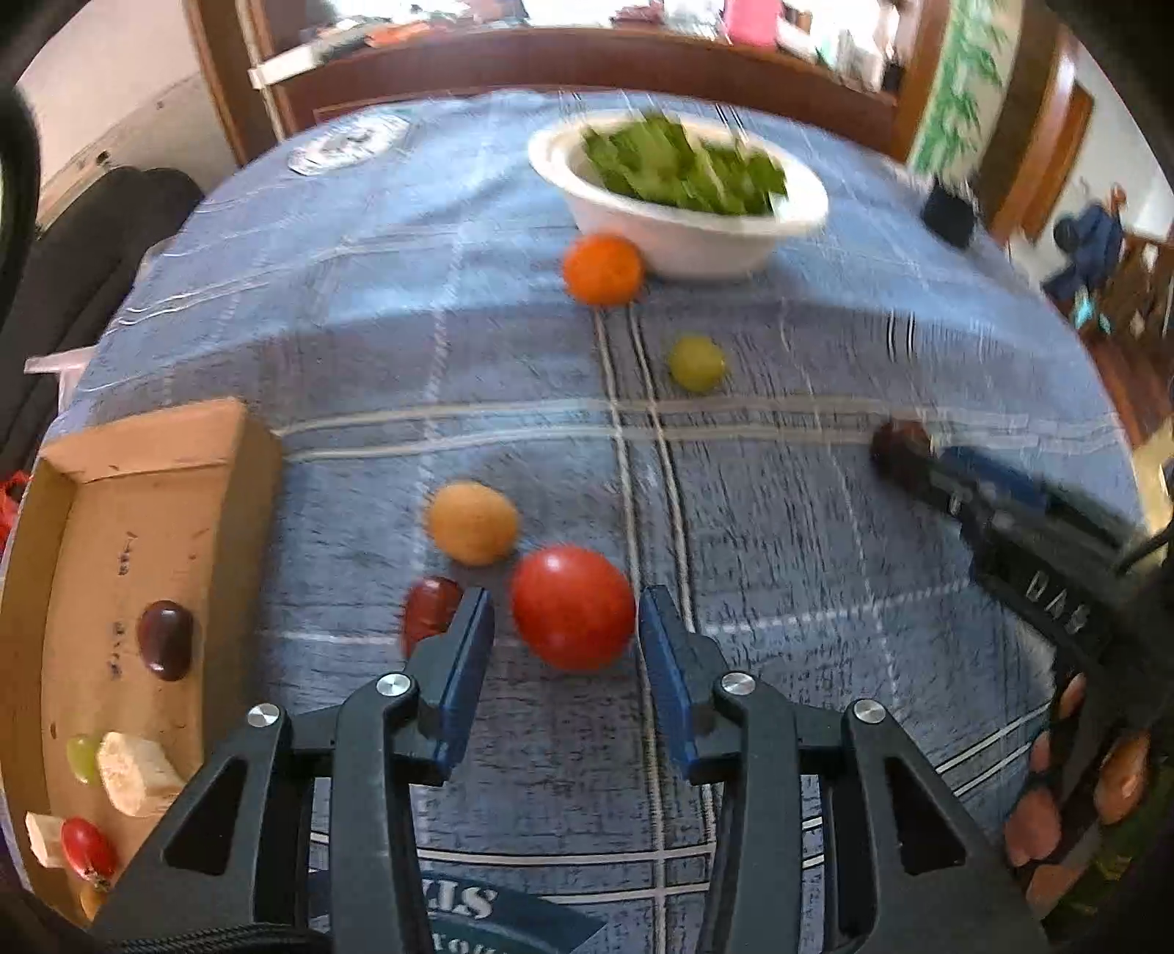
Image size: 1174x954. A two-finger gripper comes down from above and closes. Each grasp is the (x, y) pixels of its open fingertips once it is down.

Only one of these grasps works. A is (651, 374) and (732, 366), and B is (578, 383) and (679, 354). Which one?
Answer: A

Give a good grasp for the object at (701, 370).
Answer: [[641, 353], [746, 390]]

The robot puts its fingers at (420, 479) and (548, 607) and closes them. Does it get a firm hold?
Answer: No

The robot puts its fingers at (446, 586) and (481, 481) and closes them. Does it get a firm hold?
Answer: Yes

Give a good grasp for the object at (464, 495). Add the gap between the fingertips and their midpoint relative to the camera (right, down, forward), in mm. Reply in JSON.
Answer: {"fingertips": [[469, 593], [479, 481]], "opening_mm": 38, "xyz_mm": [-28, 17, 140]}

